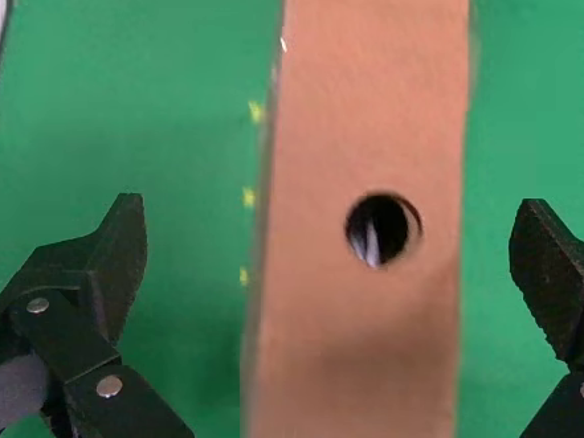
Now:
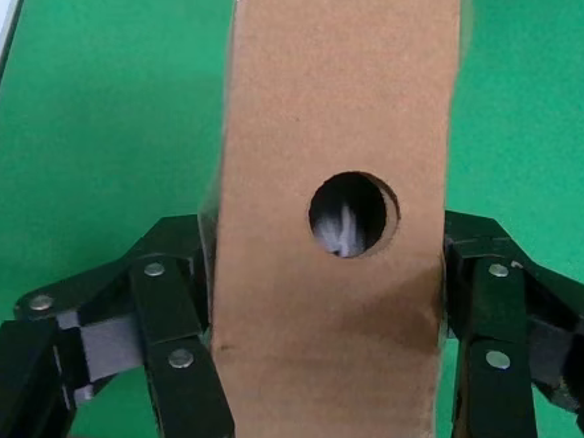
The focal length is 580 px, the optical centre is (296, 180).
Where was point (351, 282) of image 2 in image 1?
moved
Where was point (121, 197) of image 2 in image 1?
hidden
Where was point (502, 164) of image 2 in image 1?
[469, 180]
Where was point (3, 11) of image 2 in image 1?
out of view
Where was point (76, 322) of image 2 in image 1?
on the gripper
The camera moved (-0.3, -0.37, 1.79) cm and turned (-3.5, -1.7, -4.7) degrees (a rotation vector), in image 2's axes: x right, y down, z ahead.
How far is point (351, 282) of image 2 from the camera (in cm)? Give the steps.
Match in image 1: it moved, so can't triangulate
Estimated depth ≈ 12.8 cm
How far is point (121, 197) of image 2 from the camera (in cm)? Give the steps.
Match in image 1: hidden, so can't triangulate
Estimated depth ≈ 38.5 cm
